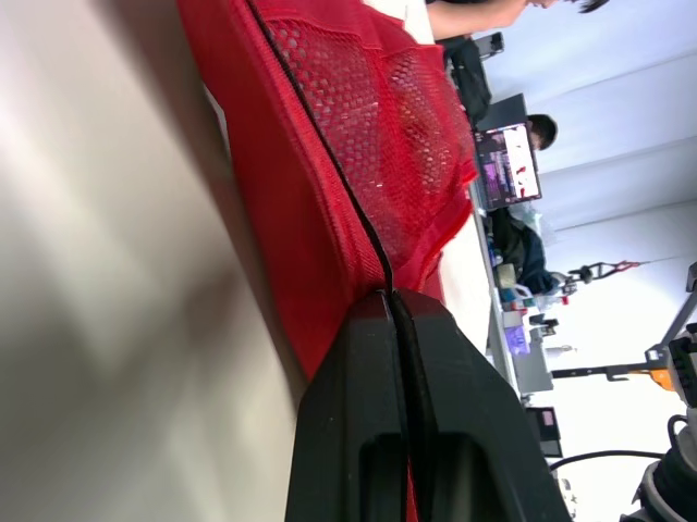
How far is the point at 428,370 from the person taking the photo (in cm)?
6.4

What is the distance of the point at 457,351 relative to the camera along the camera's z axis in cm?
6.8

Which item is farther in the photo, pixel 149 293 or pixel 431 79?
pixel 431 79

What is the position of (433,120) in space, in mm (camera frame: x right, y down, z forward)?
(40, -69, 205)

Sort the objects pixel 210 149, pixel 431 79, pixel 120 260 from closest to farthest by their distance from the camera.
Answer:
pixel 120 260 < pixel 210 149 < pixel 431 79

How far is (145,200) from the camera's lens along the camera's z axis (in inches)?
3.63

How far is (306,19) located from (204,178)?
5.3cm

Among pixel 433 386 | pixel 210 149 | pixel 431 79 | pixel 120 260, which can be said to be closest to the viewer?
pixel 433 386

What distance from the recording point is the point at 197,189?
0.348 feet

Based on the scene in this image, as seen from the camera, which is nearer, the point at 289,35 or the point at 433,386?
the point at 433,386

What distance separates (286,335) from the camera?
0.398 feet

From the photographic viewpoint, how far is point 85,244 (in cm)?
7.8

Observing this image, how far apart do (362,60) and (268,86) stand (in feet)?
0.206

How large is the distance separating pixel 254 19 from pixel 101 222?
54 mm

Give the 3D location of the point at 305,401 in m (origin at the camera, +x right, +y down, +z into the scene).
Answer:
(-0.007, 0.021, 0.065)

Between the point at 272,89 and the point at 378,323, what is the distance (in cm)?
5.5

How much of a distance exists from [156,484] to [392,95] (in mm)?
155

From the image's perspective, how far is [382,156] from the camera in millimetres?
145

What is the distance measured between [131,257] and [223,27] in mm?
55

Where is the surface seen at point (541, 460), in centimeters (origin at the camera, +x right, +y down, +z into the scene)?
(2.6, 2.6, 5.7)

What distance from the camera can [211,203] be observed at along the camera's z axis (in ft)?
0.359

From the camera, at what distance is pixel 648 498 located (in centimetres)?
32.1
